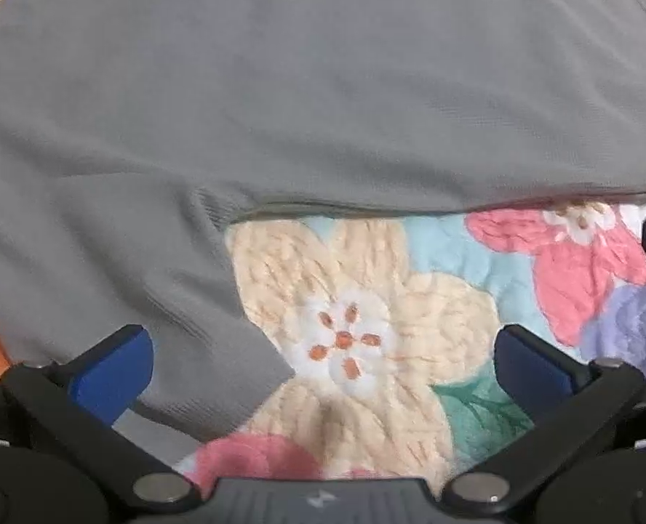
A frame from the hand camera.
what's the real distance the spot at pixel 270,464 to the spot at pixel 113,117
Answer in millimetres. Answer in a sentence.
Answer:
A string stretched from the spot at pixel 270,464 to the spot at pixel 113,117 would measure 248 mm.
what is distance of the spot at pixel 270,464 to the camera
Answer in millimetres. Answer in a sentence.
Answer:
The spot at pixel 270,464 has a depth from the camera of 259 mm.
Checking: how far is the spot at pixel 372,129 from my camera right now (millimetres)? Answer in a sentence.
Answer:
The distance between the lens and the spot at pixel 372,129 is 343 mm.
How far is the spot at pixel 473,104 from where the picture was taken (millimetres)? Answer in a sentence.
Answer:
The camera depth at the spot at pixel 473,104 is 355 mm.
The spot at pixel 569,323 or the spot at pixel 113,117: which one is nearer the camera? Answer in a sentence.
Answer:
Depth-wise, of the spot at pixel 569,323 and the spot at pixel 113,117, the nearer is the spot at pixel 569,323.
